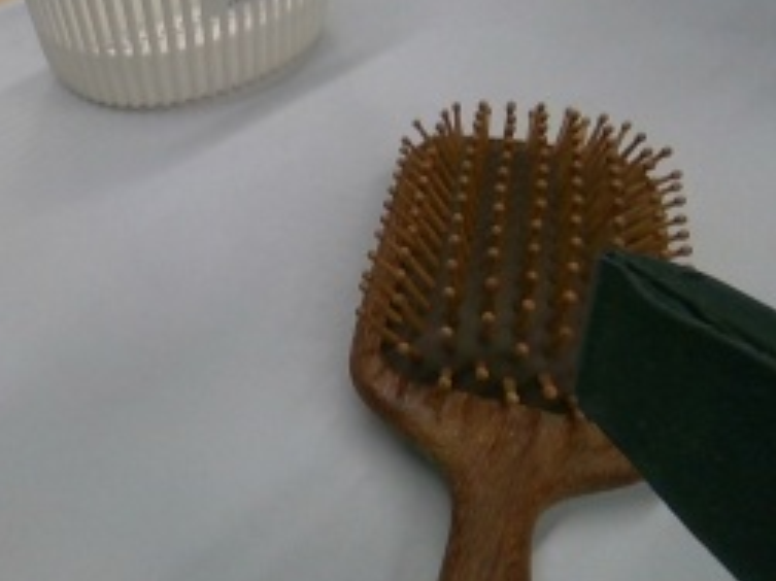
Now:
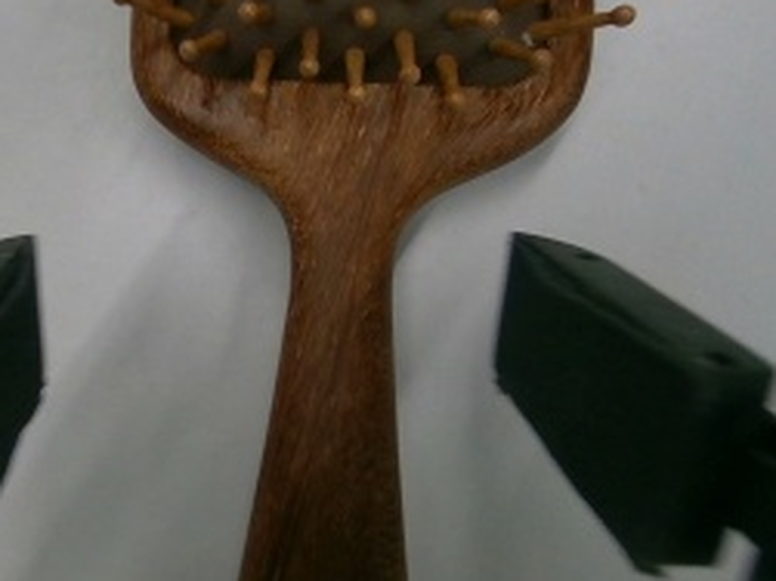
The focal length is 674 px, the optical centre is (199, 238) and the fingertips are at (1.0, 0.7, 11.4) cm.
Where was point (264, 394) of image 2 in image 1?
out of view
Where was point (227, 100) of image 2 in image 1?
[415, 395]
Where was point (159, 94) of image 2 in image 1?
[368, 380]
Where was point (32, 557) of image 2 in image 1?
out of view
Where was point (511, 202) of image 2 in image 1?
[627, 532]
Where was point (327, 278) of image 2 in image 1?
[480, 527]
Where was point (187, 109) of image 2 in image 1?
[386, 394]
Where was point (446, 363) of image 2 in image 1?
out of view
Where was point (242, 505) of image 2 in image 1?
out of view
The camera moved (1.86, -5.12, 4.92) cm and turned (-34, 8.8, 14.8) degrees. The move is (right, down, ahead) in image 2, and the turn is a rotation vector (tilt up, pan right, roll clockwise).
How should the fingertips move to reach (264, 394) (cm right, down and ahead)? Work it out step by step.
Same point in image 1: out of view, so can't triangulate
Depth by eye ~ 12.4 cm
Right of the camera = (x - centre x) * depth / focal length = (264 - 199) * 12.4 / 674 = 1.2 cm
Down from the camera = (y - centre y) * depth / focal length = (394 - 238) * 12.4 / 674 = 2.9 cm
From the fingertips = (right, down, depth) - fingertips = (1.2, 2.9, 12.4) - (1.0, 0.7, 11.4) = (0.2, 2.2, 1.0) cm
Would closing now pinch that exact spot? no
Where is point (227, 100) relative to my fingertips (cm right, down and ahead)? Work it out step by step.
Same point in image 1: (415, 395)
Lens distortion: small
Without the rotation = (415, 395) rotated by (34, -8.8, -14.8) degrees = (293, -64)
Disparity in y = -64 - 100 = -164 px
Pixels from centre = -64 - 238 = -302 px
Depth = (focal length * move down - pixels from centre * move ahead) / disparity = (674 * (-5.12) - (-302) * 4.92) / (-164) = (-3450.88 - (-1485.84)) / (-164) = -1965.04 / (-164) = 12.0 cm
Right of the camera = (x - centre x) * depth / focal length = (227 - 199) * 12.0 / 674 = 0.5 cm
Down from the camera = (y - centre y) * depth / focal length = (100 - 238) * 12.0 / 674 = -2.5 cm
From the fingertips = (right, down, depth) - fingertips = (0.5, -2.5, 12.0) - (1.0, 0.7, 11.4) = (-0.5, -3.2, 0.6) cm
Would closing now pinch that exact spot? no
